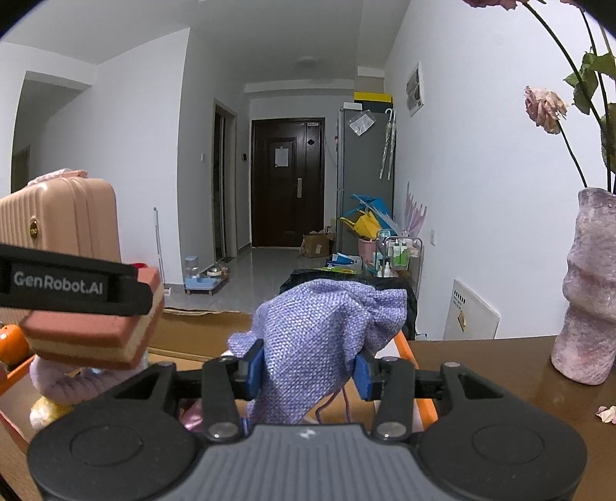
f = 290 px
- Which one is deeper in the image, the surface at (441, 114) or the cardboard box @ (200, 327)?
- The farther one is the surface at (441, 114).
- Which is the closer of the two, the limp purple pouch @ (323, 331) or the surface at (531, 340)?
- The limp purple pouch @ (323, 331) sits closer.
- The surface at (306, 322) — depth? (Unit: centimetres)
- Approximately 12.1 centimetres.
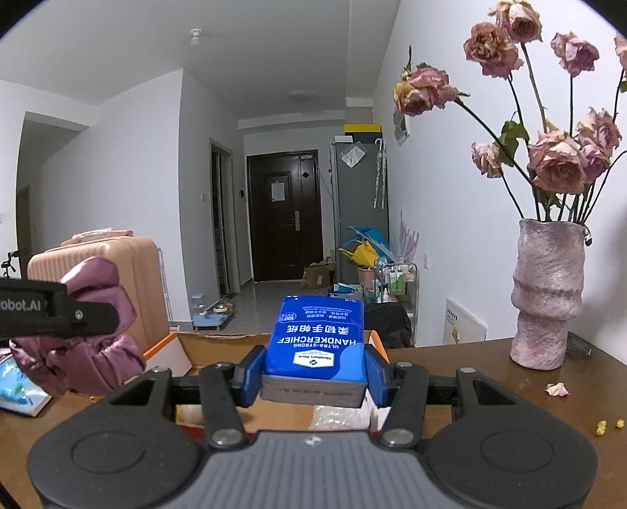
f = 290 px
- Which one is deeper in the image, the vase @ (546, 294) or the open orange box @ (172, 344)?
- The farther one is the open orange box.
- Which is the closer of the two, the blue handkerchief pack @ (317, 336) or the surface at (158, 195)?
- The blue handkerchief pack @ (317, 336) sits closer.
- The surface at (213, 46) — depth? (Unit: centimetres)
- Approximately 187.9 centimetres.
